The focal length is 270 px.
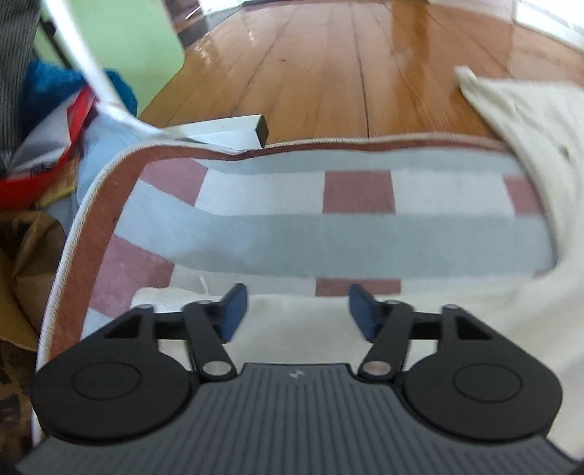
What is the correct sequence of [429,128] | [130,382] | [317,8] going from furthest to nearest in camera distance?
[317,8] → [429,128] → [130,382]

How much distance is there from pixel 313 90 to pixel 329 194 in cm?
24.6

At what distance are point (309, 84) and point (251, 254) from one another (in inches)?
13.23

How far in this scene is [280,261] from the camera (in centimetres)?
23.5

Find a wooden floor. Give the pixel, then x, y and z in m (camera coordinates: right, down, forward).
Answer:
(329, 55), at (0.067, -0.380, 0.483)

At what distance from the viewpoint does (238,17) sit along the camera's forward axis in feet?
2.900

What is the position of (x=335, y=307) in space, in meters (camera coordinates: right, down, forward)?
(0.027, 0.051, 0.186)

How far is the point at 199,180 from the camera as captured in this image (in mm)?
286

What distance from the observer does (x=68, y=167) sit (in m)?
0.207

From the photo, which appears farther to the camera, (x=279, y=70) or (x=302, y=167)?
(x=279, y=70)

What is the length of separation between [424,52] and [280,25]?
1.561 ft

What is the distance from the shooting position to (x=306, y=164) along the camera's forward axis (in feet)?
0.962

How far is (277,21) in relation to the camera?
714 millimetres

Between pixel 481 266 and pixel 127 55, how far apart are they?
27.17 inches

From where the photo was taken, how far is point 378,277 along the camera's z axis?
0.217 meters

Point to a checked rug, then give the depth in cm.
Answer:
(292, 234), 24.8 cm

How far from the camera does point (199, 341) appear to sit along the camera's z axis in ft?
0.236

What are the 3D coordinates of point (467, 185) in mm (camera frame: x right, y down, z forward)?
(183, -54, 250)

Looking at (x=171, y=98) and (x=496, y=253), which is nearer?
(x=496, y=253)
